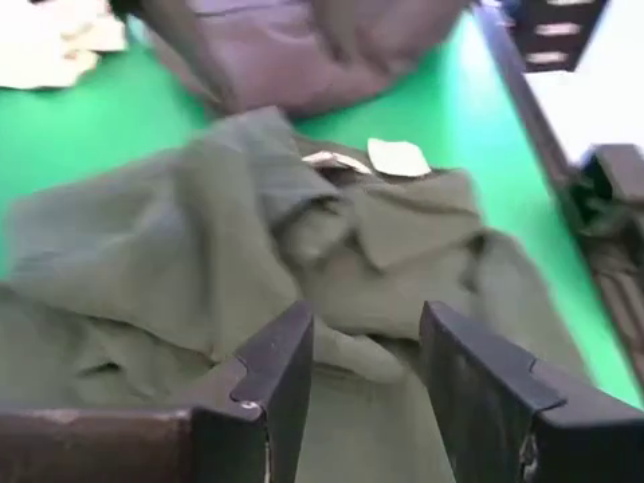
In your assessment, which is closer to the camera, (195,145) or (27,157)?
(195,145)

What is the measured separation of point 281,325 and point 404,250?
158 mm

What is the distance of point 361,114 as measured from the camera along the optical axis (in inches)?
14.77

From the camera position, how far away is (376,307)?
0.23m

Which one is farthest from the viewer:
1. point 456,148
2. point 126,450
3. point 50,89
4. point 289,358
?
point 50,89

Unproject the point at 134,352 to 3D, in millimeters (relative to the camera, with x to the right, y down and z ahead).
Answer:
(-99, 59, 227)

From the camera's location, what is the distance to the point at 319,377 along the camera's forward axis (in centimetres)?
24.0

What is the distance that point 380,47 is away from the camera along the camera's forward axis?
367 millimetres

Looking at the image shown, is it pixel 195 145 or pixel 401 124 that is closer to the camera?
pixel 195 145

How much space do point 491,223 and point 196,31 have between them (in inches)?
10.53

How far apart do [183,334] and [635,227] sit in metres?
0.26

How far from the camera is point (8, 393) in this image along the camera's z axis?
244 mm

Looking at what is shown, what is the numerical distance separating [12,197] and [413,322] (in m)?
0.34

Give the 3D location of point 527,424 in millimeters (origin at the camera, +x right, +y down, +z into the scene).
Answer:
(28, 25, 59)

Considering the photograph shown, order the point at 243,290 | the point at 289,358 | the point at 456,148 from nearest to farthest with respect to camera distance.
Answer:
the point at 289,358 < the point at 243,290 < the point at 456,148

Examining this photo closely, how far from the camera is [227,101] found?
0.32 m

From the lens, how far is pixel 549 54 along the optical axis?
2.111ft

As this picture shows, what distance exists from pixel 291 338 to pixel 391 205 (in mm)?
172

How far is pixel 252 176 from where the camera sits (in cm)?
23.9

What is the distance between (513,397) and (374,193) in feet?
0.61

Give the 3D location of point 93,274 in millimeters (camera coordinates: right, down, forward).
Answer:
(-113, 16, 211)

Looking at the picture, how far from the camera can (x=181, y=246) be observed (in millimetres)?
224

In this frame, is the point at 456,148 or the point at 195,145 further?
the point at 456,148
